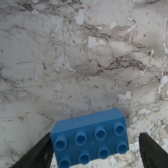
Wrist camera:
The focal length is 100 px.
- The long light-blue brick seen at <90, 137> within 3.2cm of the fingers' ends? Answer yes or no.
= Yes.
